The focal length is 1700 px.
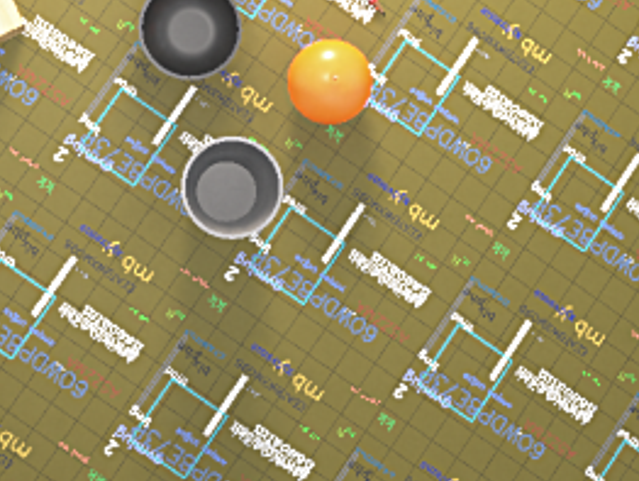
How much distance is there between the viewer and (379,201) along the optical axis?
1470 mm

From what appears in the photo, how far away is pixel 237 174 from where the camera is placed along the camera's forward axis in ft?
4.769

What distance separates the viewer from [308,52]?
1413mm

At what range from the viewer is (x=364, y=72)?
4.638 feet

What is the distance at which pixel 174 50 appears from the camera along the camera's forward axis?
1449 millimetres

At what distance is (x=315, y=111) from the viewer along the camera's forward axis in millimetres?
1412

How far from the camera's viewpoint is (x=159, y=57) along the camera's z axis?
1.437 m

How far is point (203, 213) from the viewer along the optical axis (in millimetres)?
1434

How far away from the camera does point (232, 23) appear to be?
1.441 metres
